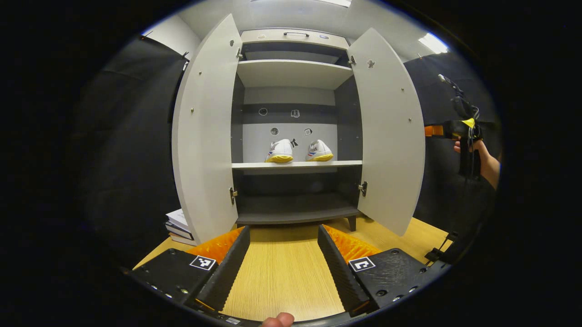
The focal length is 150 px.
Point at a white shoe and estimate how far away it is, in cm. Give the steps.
Position in the image: (279, 155)
Endpoints: (269, 150), (292, 150)
Apparent size = 292 - 269 = 23 px
Actual size ≈ 6.7 cm
Distance from the camera = focal length · actual size / apparent size = 150 · 6.7 / 23 = 43.7 cm
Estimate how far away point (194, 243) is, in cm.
37.7
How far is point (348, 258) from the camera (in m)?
0.081
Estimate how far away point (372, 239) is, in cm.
42.3
